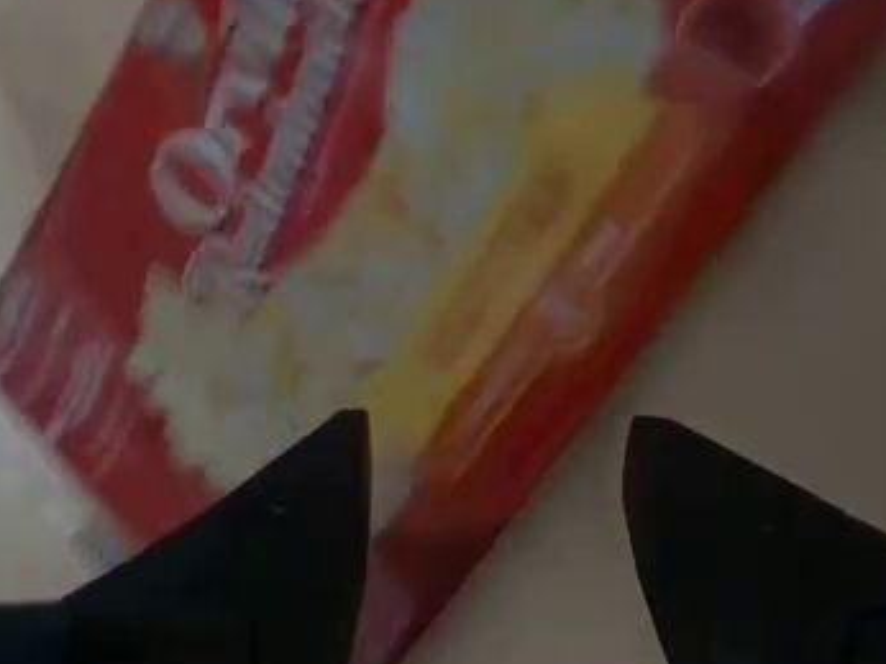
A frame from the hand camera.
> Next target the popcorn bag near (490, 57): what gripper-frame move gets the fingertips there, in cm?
left by 0 cm, up by 5 cm, forward by 3 cm
